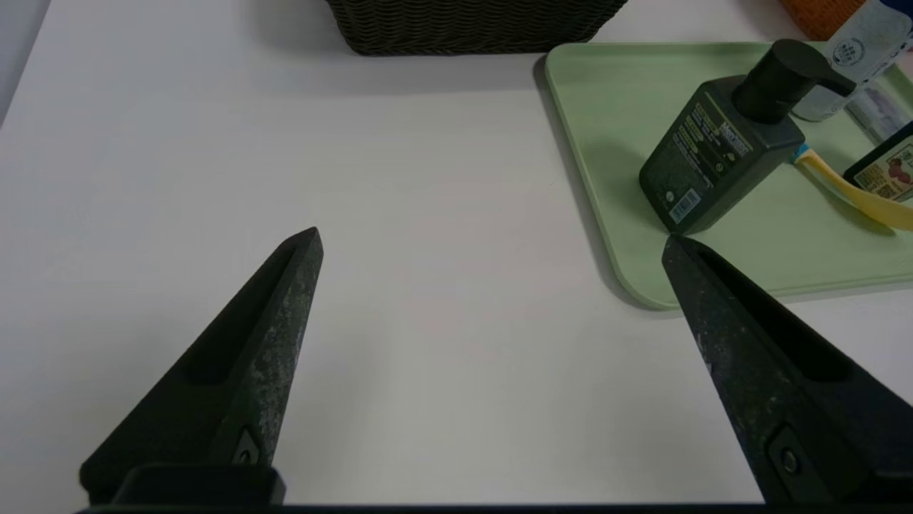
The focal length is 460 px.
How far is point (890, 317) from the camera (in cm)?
33.5
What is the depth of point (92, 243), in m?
0.297
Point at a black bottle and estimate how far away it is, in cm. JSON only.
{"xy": [733, 136], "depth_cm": 27.1}
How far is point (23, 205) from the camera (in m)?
0.304
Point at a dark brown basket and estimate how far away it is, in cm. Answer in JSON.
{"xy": [388, 27], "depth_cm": 37.8}
